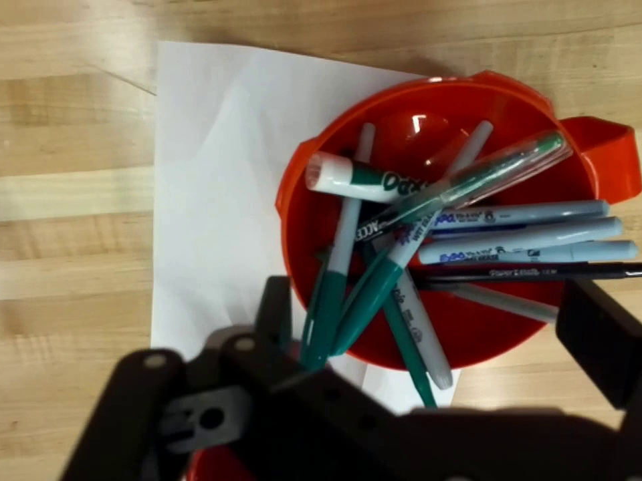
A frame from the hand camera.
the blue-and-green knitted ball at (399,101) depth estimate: No blue-and-green knitted ball visible
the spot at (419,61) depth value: 26 cm
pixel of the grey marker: (426,333)
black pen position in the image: (549,270)
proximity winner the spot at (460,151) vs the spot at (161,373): The spot at (161,373)
